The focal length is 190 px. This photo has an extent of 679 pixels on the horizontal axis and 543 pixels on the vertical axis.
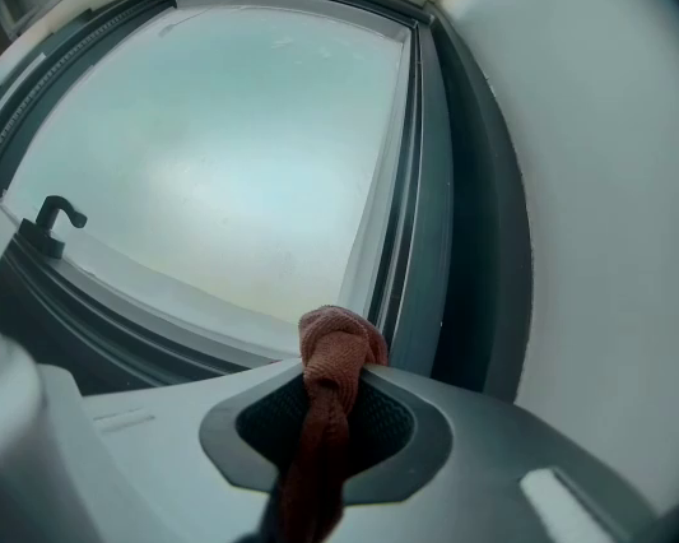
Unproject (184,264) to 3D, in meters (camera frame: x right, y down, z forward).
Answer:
(-0.143, -0.006, 0.148)

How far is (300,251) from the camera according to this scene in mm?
179

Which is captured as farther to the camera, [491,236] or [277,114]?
[277,114]

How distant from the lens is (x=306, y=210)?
186mm

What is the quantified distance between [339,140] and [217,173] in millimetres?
147

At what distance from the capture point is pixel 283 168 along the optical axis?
18.6 centimetres

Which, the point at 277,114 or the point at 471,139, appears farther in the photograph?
the point at 277,114

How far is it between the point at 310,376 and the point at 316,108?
293 mm

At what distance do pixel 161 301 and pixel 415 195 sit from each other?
0.230m

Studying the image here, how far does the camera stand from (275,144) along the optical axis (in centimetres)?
18.7

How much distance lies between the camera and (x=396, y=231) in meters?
0.137

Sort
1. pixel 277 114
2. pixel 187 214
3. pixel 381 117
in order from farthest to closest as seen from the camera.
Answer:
pixel 381 117 → pixel 277 114 → pixel 187 214

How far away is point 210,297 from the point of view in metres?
0.151

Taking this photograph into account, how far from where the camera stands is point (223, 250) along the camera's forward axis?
6.30 inches

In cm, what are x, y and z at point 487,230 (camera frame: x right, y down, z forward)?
(9.5, -2.6, 10.6)

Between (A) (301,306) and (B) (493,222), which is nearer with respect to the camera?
(B) (493,222)

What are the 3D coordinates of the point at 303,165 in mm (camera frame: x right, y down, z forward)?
(-39, -117, 192)

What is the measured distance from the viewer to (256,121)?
18.5cm

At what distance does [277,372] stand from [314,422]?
2.9 centimetres

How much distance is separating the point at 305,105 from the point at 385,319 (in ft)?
0.905

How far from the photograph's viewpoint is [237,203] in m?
0.169

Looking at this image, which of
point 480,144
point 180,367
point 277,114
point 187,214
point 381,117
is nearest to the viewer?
point 180,367

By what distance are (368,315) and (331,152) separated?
0.615 ft
